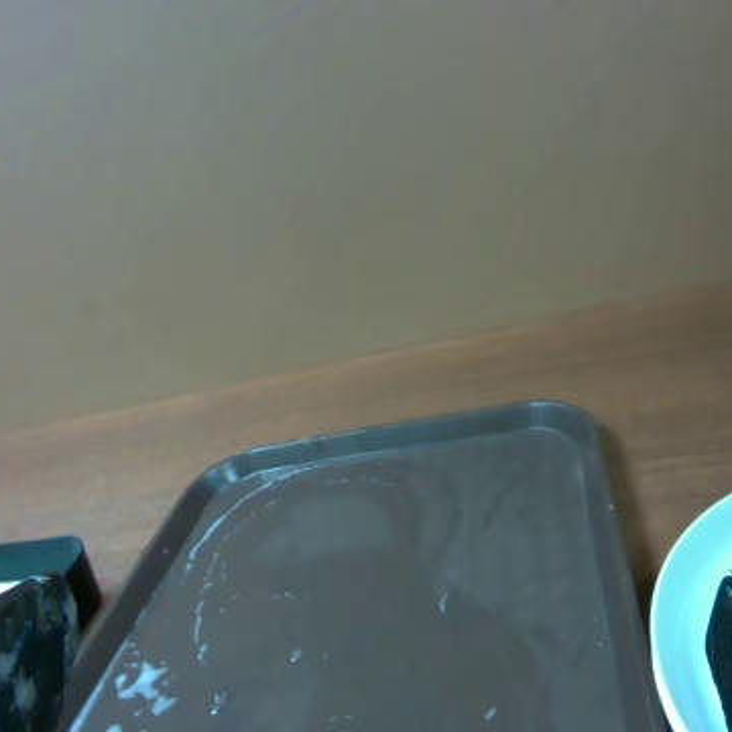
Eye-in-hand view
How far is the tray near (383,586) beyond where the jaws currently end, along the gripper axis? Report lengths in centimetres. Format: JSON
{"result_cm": 20.6}
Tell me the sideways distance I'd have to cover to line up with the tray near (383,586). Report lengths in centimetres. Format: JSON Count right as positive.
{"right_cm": -0.7}
